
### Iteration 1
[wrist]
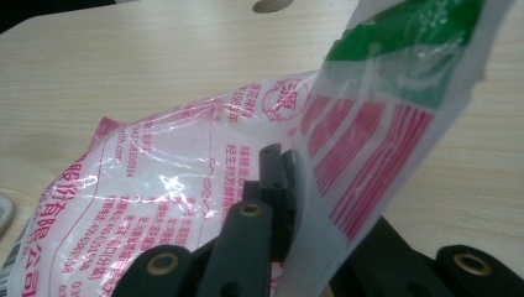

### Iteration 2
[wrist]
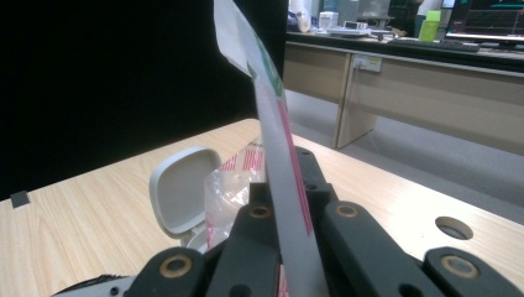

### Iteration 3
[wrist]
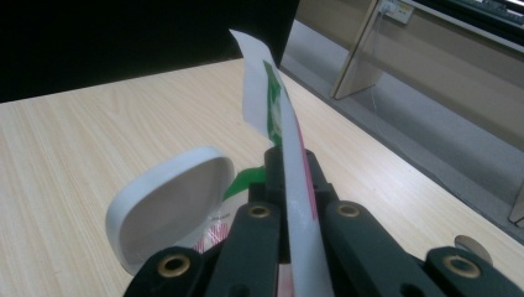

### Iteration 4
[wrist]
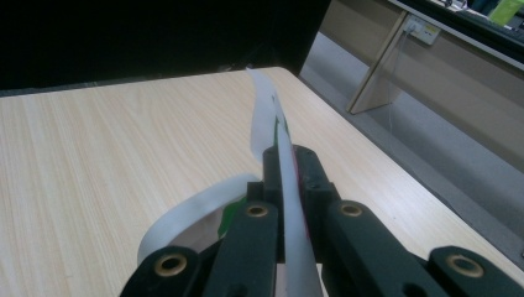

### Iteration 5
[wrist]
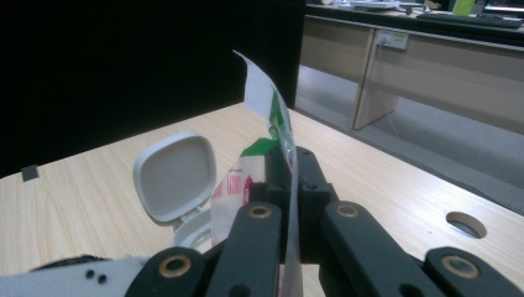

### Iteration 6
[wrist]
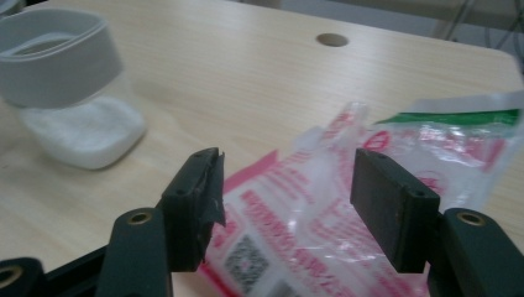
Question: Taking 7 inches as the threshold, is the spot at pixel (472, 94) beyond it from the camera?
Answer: Yes

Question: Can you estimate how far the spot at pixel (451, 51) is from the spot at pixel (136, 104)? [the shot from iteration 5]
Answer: 58.1 inches

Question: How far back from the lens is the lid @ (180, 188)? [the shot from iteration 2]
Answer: 9.4 inches

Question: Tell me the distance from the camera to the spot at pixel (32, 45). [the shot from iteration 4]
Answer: 24.5 inches

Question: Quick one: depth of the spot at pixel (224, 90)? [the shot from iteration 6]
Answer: 12.5 inches

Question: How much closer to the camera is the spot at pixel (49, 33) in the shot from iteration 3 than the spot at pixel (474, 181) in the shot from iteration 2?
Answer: 41.2 inches

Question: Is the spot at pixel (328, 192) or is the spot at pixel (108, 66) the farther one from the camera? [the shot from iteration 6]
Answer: The spot at pixel (108, 66)

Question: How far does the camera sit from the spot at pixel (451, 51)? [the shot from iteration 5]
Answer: 52.5 inches

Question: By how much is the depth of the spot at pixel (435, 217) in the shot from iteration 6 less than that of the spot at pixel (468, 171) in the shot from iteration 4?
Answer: 66.4 inches

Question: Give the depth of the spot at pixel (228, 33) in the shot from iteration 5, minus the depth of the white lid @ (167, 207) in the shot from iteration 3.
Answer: 34.6 inches

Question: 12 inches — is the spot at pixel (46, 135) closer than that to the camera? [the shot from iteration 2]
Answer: No

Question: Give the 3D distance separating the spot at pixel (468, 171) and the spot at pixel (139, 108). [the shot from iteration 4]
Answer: 81.0 inches

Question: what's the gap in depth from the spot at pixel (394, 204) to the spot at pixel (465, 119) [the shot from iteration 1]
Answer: 1.0 inches

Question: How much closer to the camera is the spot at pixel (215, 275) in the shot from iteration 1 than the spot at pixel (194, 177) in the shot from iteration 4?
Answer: 11.9 inches

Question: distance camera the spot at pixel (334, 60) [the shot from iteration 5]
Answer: 70.2 inches

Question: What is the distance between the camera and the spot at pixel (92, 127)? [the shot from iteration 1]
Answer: 9.2 inches

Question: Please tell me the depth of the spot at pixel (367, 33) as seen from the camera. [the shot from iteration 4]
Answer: 60.4 inches

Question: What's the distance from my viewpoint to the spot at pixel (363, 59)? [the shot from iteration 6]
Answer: 14.8 inches

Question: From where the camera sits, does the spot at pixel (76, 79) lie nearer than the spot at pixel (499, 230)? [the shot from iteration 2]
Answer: No

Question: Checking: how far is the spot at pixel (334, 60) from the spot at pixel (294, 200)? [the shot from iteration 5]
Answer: 73.4 inches

